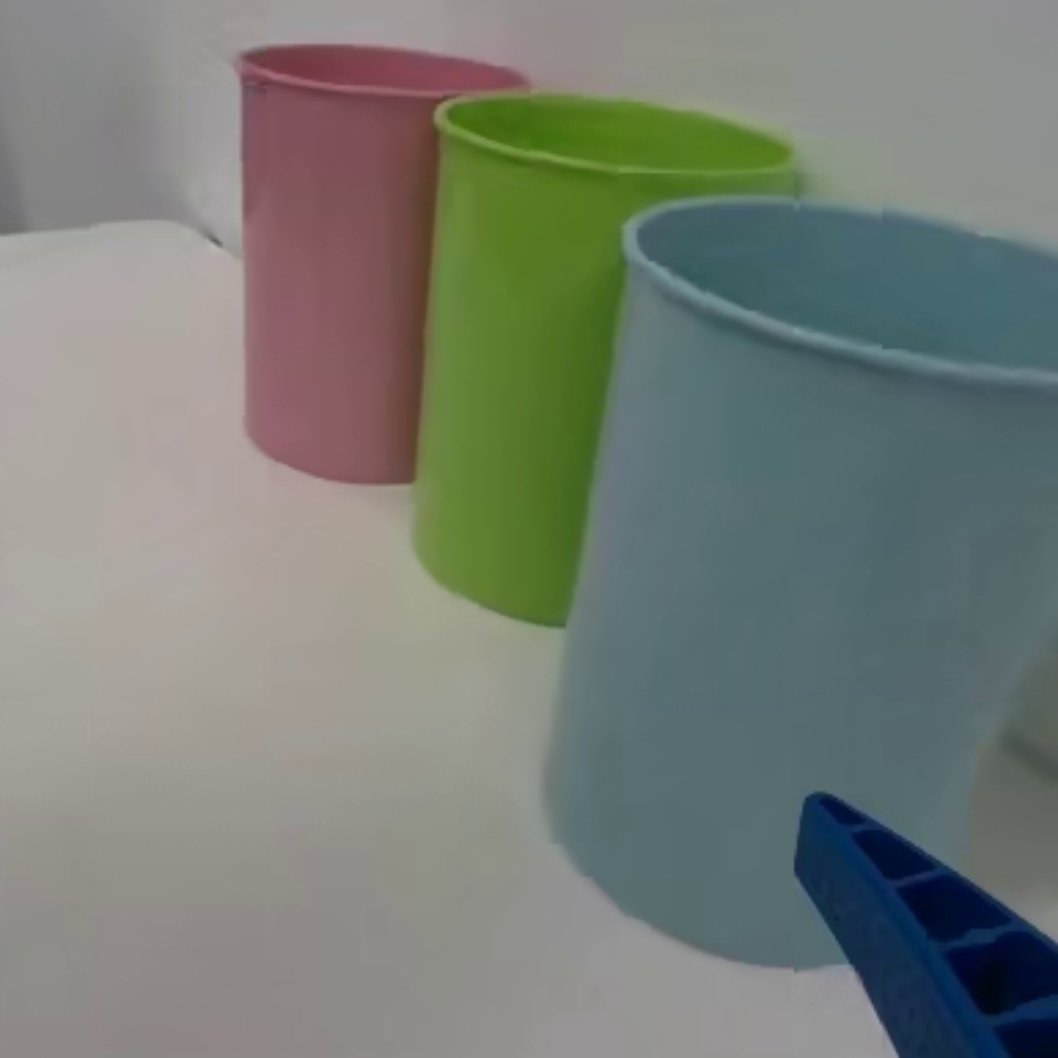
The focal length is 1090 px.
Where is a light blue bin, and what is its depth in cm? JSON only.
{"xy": [825, 581], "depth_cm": 29.1}
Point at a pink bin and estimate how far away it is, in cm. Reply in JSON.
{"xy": [344, 265], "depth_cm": 57.2}
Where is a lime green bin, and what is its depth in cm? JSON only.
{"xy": [564, 361], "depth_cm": 46.1}
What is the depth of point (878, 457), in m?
0.268
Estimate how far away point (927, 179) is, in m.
0.454
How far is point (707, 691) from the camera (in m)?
0.326
